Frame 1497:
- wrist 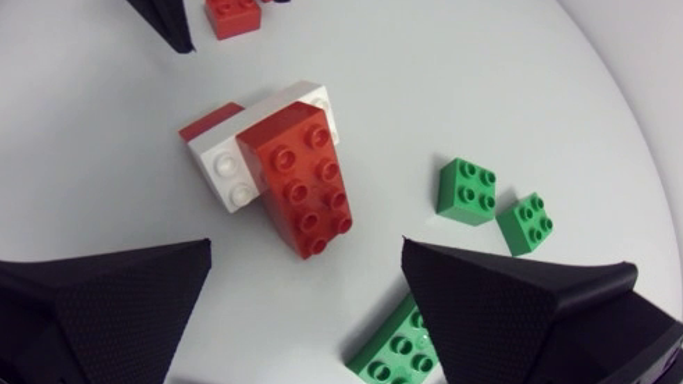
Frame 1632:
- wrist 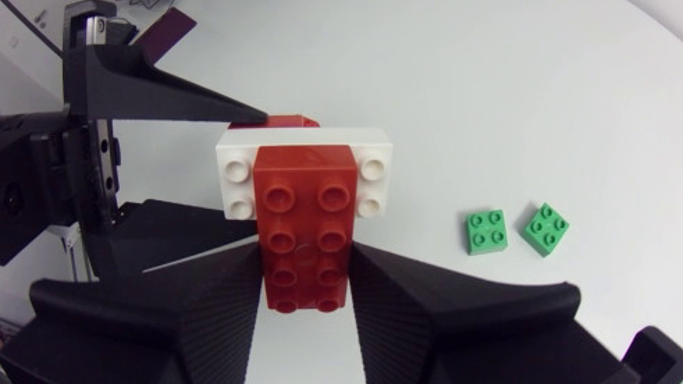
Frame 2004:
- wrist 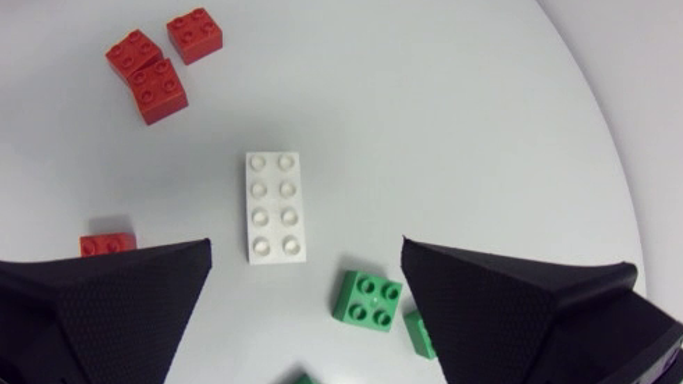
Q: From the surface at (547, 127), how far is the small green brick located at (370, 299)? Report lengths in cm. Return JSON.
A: {"result_cm": 28.3}
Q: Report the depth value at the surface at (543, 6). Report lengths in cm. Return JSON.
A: {"result_cm": 40.4}
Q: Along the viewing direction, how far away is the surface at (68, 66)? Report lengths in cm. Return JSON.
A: {"result_cm": 16.1}
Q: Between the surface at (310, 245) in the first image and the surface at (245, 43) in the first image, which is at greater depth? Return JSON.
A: {"result": "surface at (245, 43) in the first image"}
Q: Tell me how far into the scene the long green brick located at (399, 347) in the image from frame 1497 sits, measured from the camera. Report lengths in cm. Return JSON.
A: {"result_cm": 13.4}
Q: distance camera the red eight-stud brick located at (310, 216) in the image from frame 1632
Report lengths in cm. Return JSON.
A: {"result_cm": 10.4}
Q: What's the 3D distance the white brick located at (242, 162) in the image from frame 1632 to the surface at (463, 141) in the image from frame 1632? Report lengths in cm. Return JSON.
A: {"result_cm": 24.4}
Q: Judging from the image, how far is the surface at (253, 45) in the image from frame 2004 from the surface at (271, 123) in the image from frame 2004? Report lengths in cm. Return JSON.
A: {"result_cm": 6.7}
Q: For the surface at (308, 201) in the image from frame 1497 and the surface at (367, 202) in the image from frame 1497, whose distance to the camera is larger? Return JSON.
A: {"result": "surface at (367, 202) in the image from frame 1497"}
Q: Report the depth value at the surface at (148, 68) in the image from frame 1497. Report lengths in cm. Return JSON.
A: {"result_cm": 16.5}
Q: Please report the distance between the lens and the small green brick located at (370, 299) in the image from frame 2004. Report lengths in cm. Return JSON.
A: {"result_cm": 17.7}
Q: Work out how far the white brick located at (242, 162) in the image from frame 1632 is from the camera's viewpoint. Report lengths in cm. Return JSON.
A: {"result_cm": 10.9}
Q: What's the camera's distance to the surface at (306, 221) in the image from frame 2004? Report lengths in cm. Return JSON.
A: {"result_cm": 19.5}
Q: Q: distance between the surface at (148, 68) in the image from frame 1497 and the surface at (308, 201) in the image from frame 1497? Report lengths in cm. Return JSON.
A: {"result_cm": 14.3}
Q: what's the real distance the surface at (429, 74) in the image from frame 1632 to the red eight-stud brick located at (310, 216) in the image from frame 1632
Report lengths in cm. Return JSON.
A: {"result_cm": 29.2}
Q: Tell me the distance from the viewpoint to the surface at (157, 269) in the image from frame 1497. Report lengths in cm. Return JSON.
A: {"result_cm": 6.9}
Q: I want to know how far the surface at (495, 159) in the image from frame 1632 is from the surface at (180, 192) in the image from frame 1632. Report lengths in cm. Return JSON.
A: {"result_cm": 37.4}
